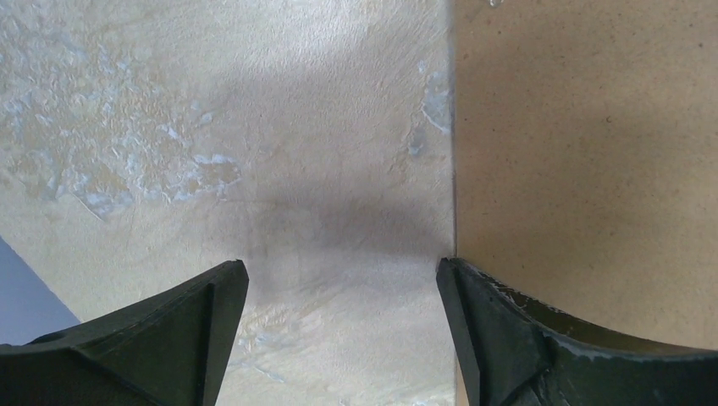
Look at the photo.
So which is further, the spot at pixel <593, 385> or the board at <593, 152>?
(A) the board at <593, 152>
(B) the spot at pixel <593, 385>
A
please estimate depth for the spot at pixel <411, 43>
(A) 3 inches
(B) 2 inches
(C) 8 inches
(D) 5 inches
D
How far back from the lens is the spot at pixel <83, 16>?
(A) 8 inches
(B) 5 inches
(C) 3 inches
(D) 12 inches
B
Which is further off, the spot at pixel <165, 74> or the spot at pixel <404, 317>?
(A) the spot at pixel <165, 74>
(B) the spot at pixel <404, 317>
B
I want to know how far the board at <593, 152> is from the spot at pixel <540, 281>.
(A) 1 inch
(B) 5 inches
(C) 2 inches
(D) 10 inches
C
